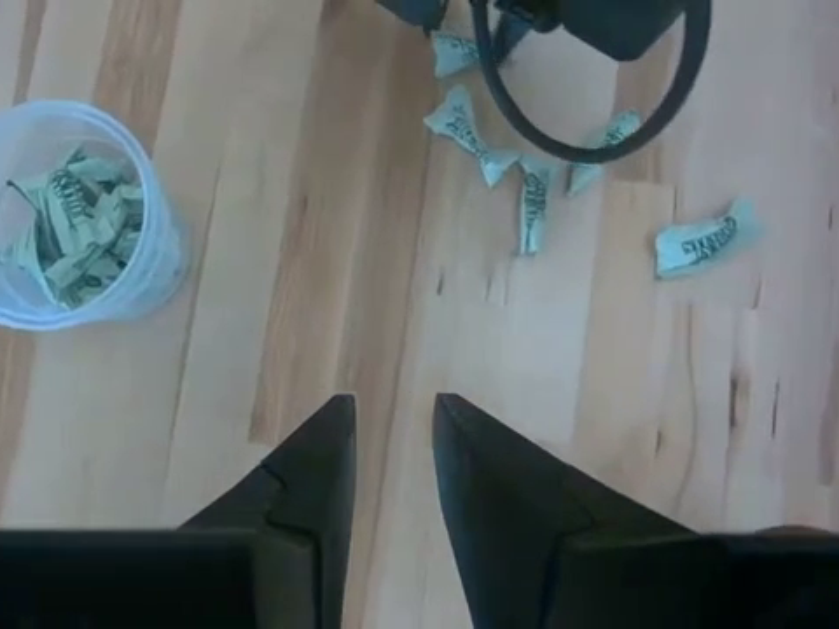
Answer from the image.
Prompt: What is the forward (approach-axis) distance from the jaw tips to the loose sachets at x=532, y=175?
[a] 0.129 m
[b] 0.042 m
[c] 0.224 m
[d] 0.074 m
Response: [c] 0.224 m

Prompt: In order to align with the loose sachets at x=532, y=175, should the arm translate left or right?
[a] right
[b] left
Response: [a] right

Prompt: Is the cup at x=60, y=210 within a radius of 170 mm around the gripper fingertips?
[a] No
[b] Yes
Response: [a] No

